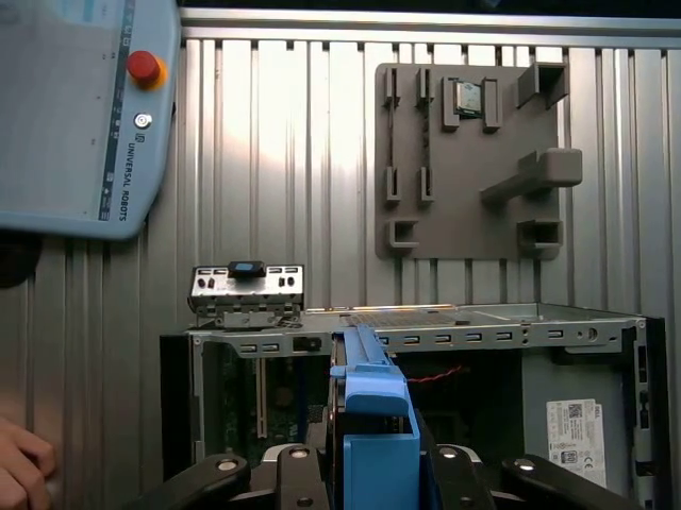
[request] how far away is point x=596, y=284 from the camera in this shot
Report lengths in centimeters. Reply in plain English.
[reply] That's 47.6 cm.
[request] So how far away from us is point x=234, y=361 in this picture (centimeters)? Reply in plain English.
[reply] 43.5 cm from the camera.
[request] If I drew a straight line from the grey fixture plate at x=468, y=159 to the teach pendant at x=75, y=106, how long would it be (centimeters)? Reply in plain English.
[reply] It's about 42.0 cm.
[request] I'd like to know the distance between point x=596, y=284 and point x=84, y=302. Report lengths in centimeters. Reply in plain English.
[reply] Estimated: 56.9 cm.
